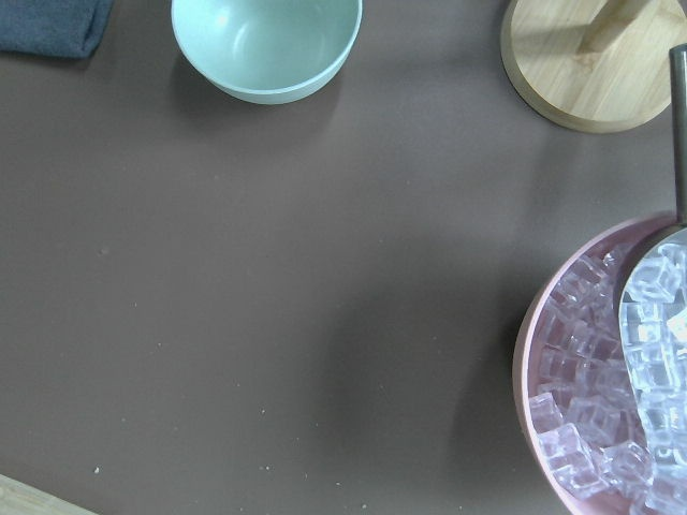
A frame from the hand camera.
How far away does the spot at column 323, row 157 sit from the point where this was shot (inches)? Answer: 15.3
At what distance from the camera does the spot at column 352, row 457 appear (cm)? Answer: 35.3
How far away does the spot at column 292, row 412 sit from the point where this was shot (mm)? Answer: 358
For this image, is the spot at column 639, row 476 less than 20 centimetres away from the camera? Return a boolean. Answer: false
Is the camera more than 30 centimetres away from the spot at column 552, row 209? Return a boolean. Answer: true
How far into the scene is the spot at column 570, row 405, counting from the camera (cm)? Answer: 31.2
